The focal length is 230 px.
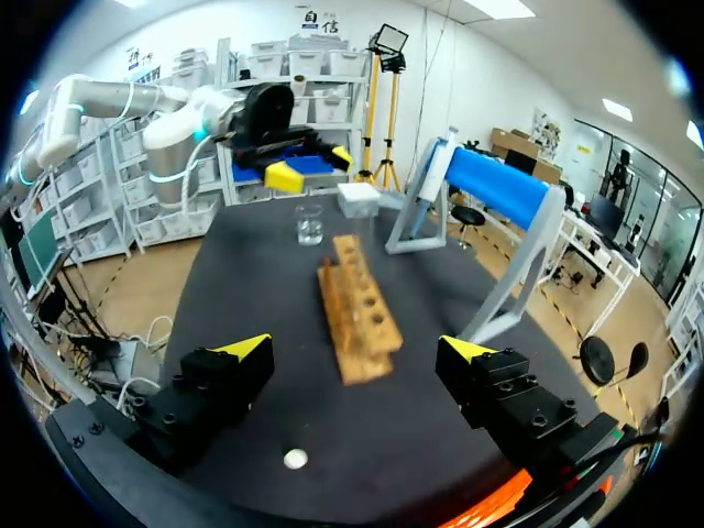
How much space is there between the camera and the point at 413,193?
46.3 centimetres

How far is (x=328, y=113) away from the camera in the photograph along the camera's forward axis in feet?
5.22

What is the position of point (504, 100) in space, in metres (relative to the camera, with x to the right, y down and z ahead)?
(2.180, -2.323, 2.322)

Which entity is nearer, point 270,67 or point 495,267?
point 270,67

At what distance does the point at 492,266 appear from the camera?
71.99 inches

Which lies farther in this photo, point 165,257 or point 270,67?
point 165,257

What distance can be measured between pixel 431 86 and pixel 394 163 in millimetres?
1108

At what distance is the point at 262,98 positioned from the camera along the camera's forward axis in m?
0.22

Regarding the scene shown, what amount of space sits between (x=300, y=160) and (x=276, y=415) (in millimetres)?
1777

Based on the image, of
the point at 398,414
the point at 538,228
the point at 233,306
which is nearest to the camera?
the point at 538,228

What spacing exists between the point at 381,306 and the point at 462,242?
6.506 ft

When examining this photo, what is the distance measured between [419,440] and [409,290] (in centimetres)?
28.0

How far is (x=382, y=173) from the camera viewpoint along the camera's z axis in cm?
250.1

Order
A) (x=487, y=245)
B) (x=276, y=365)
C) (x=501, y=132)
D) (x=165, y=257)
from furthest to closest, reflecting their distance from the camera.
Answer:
(x=501, y=132)
(x=487, y=245)
(x=165, y=257)
(x=276, y=365)

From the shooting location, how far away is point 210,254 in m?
0.50

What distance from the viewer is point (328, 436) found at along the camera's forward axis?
0.22 m

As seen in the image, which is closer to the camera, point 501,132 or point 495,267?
point 495,267

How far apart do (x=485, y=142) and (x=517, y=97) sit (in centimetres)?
113.1

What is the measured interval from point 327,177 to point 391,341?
89.09 inches

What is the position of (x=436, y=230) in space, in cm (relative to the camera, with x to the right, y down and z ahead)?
(22.9, -7.9, 64.5)

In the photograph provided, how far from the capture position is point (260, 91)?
210mm

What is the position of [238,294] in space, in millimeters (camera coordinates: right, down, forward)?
(-230, 71, 404)

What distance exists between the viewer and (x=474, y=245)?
6.913 feet
